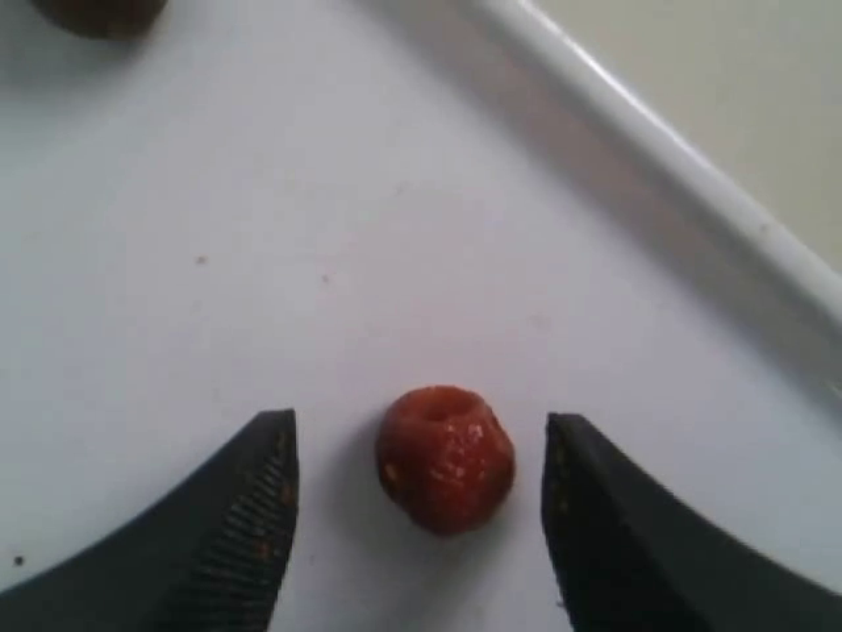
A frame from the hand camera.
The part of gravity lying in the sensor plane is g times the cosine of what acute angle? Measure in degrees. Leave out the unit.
79
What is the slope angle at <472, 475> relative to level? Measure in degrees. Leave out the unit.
29
